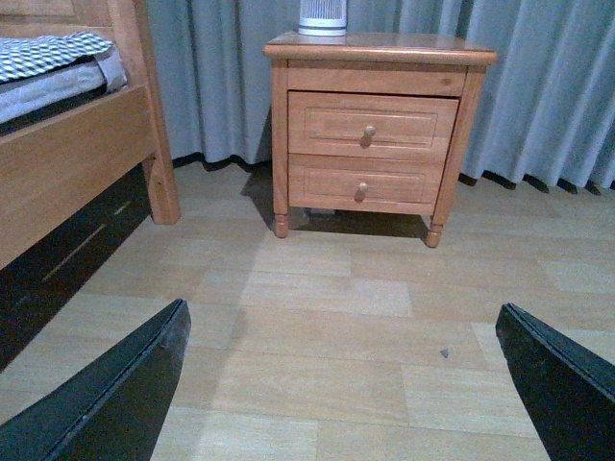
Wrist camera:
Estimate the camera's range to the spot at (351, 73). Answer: About 81.3cm.
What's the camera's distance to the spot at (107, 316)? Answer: About 77.7cm.
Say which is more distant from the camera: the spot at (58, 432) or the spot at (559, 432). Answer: The spot at (559, 432).
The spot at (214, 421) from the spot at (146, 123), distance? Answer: About 64.7cm.
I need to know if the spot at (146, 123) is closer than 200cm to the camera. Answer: Yes.
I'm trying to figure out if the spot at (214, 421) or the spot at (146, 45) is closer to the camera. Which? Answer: The spot at (214, 421).
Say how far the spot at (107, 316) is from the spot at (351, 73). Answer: About 71.7cm.
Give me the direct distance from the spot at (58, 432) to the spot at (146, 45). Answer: About 93.8cm.
